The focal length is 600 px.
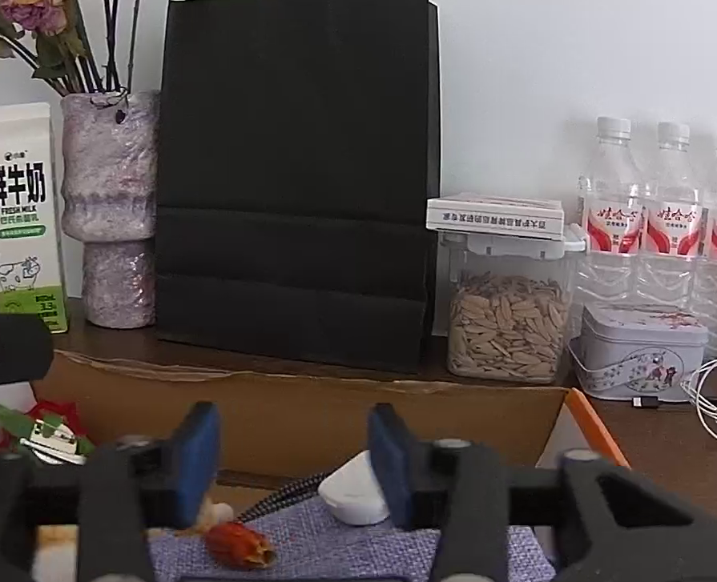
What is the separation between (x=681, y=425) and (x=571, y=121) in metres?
0.300

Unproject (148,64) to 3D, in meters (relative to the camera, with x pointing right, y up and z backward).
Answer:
(-0.234, 0.258, -0.613)

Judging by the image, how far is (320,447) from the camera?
12.49 inches

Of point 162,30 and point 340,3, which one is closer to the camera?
point 340,3

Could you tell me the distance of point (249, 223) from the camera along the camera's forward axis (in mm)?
516

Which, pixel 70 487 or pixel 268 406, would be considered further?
pixel 268 406

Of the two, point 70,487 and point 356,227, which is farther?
point 356,227

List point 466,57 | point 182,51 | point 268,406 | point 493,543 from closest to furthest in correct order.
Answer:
point 493,543
point 268,406
point 182,51
point 466,57

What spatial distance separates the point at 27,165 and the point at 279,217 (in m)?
0.254

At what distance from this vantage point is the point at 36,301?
1.748 feet

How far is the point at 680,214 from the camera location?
48.7cm

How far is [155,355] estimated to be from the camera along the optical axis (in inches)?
20.39

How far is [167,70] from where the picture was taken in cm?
50.5

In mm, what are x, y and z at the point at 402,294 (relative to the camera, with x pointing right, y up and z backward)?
(37, -3, -495)

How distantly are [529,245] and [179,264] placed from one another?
31.5cm

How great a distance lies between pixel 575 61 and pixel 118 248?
48.7 centimetres

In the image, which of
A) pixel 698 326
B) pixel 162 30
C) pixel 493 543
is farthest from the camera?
pixel 162 30

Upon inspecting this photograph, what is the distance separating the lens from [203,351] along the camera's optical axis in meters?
0.537

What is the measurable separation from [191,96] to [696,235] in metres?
0.482

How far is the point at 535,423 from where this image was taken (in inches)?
11.96

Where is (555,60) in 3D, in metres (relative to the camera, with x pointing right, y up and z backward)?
(0.195, 0.220, -0.525)

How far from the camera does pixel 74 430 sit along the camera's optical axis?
0.307 meters

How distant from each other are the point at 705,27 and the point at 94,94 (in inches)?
23.82
